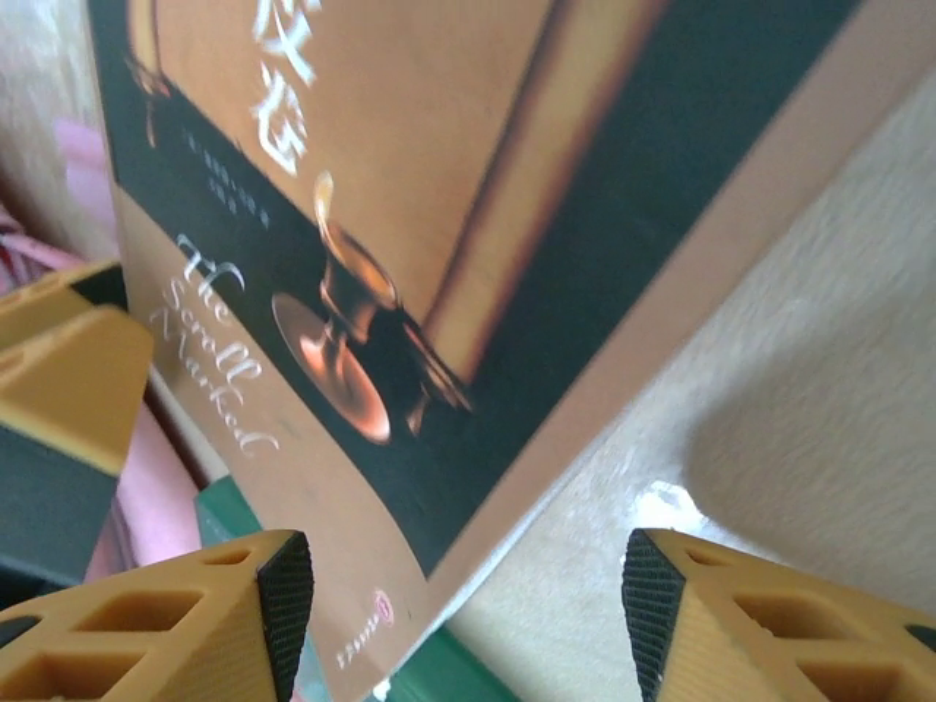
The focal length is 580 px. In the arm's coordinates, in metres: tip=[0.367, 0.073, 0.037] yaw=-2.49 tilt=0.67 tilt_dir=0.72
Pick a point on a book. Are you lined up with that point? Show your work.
Book: pixel (427, 230)
Spot straight below the gripper: (508, 515)
Error right in the image ~ -0.016 m
Error up in the image ~ 0.048 m
Image right, in the arm's axes = (cos(yaw), sin(yaw)) = (cos(-2.49), sin(-2.49)) = (-0.795, -0.606)
Image up, in the arm's axes = (-sin(yaw), cos(yaw)) = (0.606, -0.795)
Move = error right * image right + error up * image up = -0.016 * (-0.795, -0.606) + 0.048 * (0.606, -0.795) = (0.042, -0.028) m
Goal = tip + move = (0.367, 0.073) + (0.042, -0.028) = (0.409, 0.045) m
Distance to move = sqrt(0.042**2 + (-0.028)**2) = 0.050 m
Lined up (within 0.02 m)? 0.050 >= 0.02, so no
